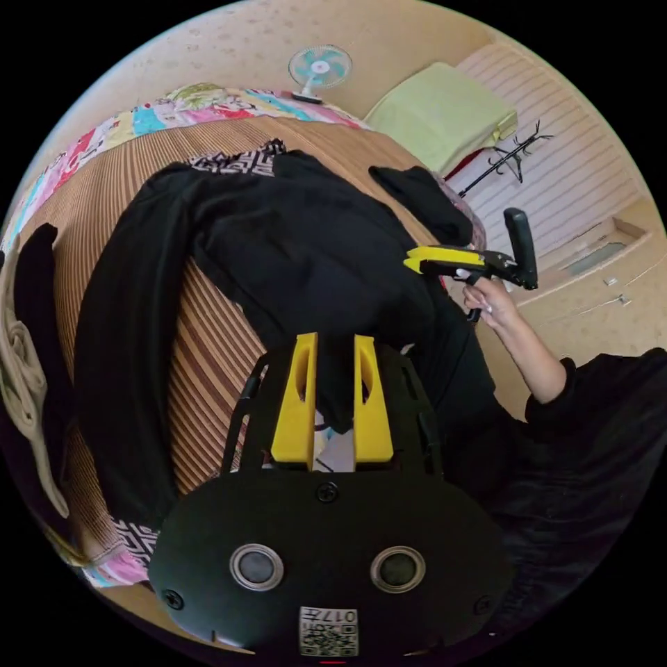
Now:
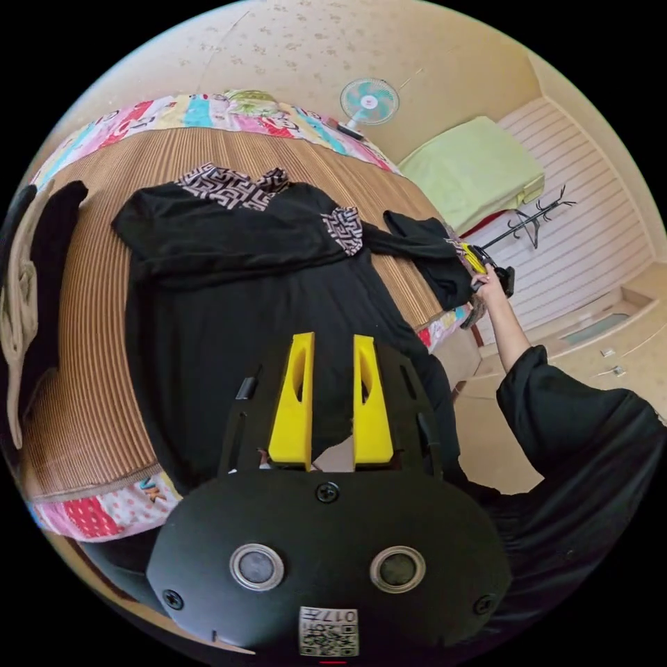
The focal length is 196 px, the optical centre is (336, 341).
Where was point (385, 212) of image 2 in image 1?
[370, 168]
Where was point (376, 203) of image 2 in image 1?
[358, 160]
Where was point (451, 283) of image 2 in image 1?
[452, 226]
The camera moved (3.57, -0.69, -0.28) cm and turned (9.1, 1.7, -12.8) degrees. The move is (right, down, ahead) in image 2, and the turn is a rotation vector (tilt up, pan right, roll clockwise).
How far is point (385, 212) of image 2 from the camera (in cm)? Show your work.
Match in image 1: (370, 168)
Lens distortion: too large to triangulate
Depth ≈ 57.9 cm
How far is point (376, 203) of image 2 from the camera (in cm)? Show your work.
Match in image 1: (358, 160)
Lens distortion: too large to triangulate
Depth ≈ 60.7 cm
